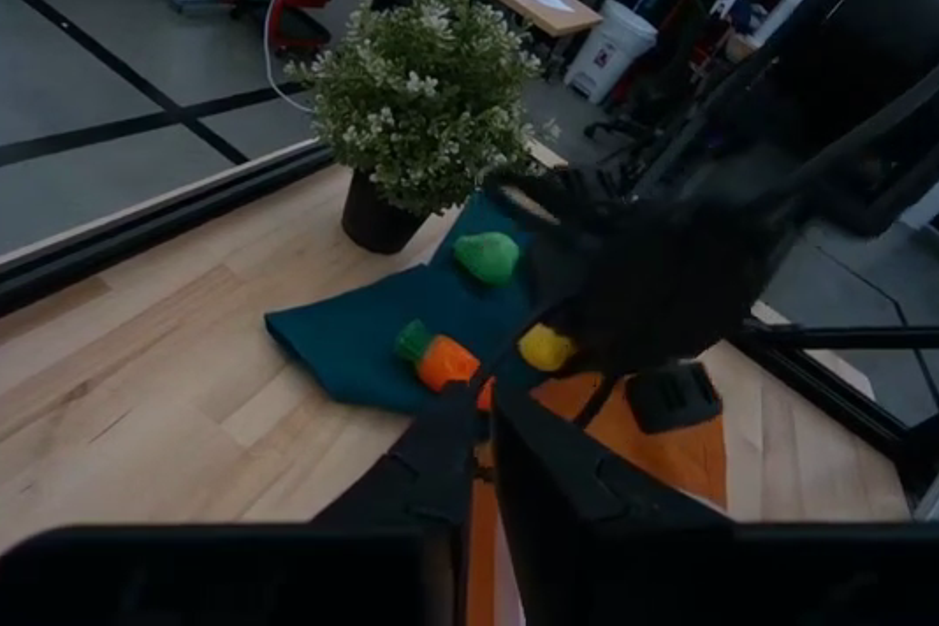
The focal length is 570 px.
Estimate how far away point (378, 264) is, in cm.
51.0
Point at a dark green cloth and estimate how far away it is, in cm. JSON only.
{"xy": [334, 333], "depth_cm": 41.7}
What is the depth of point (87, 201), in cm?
162.6
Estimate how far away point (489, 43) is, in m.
0.389
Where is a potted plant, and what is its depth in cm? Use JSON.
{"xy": [417, 81], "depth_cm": 36.6}
